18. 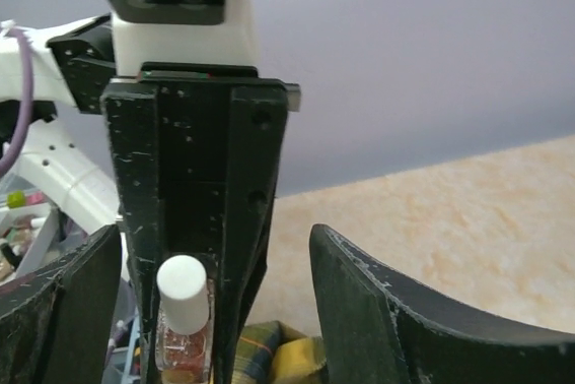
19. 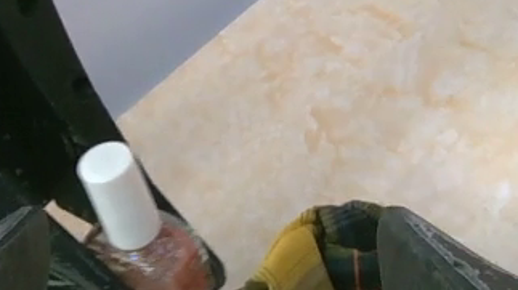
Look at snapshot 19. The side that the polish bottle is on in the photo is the left.
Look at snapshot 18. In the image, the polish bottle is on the left.
